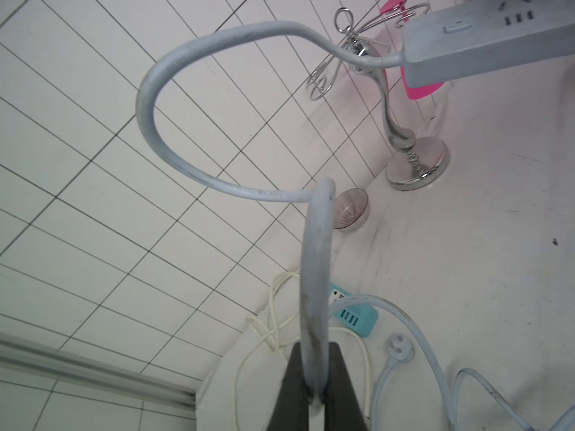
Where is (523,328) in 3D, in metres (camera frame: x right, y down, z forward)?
(0.291, 0.131, 0.267)

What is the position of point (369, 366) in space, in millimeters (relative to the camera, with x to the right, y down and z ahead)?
(129, 219, 360)

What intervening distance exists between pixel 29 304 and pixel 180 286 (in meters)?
0.235

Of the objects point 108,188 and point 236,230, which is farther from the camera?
point 236,230

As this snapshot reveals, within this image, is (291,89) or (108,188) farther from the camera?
(291,89)

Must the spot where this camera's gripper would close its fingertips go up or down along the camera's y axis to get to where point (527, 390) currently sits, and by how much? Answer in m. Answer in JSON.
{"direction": "down", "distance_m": 0.131}

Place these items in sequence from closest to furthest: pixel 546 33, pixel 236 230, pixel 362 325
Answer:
pixel 546 33 → pixel 362 325 → pixel 236 230

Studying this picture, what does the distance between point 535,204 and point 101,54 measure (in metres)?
0.697

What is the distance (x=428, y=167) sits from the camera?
0.490 m

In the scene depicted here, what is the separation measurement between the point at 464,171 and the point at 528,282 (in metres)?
0.232

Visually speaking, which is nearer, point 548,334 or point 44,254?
point 548,334

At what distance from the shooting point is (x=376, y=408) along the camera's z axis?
0.325 m

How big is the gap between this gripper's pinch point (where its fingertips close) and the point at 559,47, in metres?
0.231

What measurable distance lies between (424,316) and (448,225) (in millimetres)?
162

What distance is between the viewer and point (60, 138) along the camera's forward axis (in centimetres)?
42.2

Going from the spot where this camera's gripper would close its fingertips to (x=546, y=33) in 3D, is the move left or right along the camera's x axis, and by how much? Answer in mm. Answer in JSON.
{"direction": "right", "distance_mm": 149}

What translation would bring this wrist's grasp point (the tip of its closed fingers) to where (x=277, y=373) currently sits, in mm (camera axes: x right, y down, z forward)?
(-26, 236, 376)

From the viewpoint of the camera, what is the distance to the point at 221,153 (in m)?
0.506

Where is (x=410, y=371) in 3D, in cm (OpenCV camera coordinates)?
(17.4, 20.6, 32.3)

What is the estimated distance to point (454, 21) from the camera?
0.504ft

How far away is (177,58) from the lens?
99 millimetres

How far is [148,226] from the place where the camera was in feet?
1.656

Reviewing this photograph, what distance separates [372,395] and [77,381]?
0.563 m

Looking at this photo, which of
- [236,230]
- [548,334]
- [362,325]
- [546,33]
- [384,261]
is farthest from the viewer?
[236,230]

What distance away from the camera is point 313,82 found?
51.2 cm

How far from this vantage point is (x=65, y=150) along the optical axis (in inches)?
16.87

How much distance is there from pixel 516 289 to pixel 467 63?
29.7 cm
